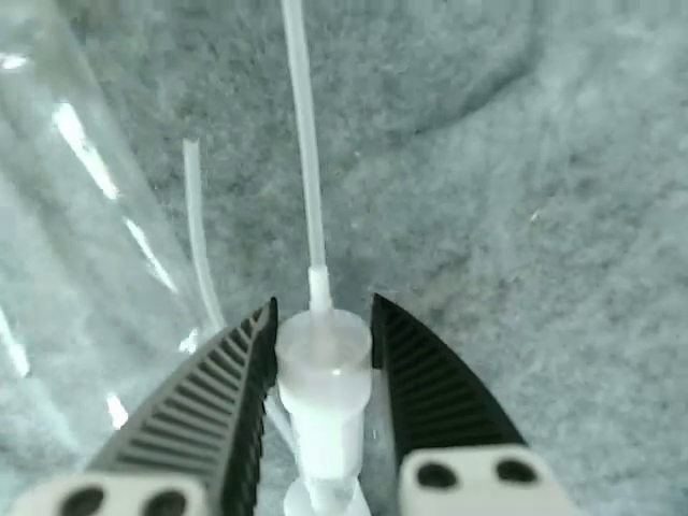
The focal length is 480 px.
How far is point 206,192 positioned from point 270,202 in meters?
0.017

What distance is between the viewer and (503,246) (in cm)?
13.3

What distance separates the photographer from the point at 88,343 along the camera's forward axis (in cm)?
14.5

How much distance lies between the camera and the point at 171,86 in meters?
0.124

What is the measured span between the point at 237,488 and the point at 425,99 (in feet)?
0.317

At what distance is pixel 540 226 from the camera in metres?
0.131

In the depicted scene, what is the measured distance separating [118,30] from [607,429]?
17.6cm

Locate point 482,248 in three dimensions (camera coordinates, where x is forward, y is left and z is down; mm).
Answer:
(133, -38, -3)

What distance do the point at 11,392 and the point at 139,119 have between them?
96 mm

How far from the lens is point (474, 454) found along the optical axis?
7.9 centimetres

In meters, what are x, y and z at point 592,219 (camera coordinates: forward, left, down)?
(0.130, -0.066, -0.011)

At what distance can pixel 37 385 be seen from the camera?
15.0 cm

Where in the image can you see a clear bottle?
(65,216)

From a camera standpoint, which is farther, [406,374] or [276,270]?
[276,270]

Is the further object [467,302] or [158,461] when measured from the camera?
[467,302]

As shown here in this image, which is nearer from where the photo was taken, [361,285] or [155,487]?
[155,487]

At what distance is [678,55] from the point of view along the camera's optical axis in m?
0.117

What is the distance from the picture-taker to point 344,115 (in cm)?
12.4
